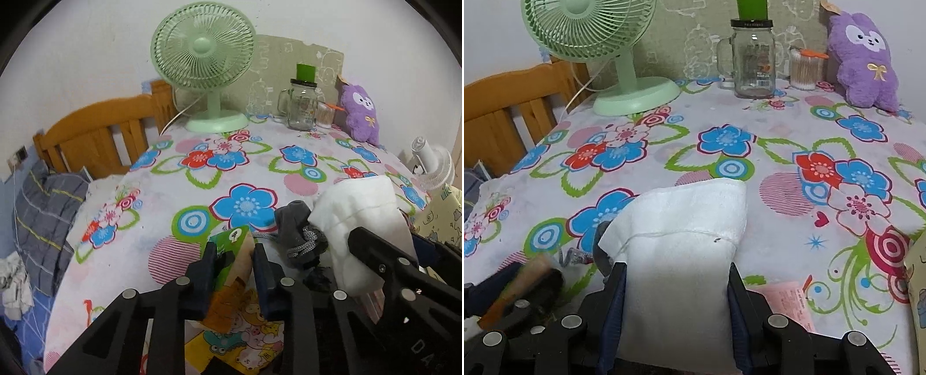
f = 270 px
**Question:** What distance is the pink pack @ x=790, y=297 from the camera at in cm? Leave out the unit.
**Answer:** 16.0

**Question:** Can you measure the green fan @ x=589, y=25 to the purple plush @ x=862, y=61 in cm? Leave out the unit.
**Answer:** 45.7

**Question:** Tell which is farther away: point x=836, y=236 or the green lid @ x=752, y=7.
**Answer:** green lid @ x=752, y=7

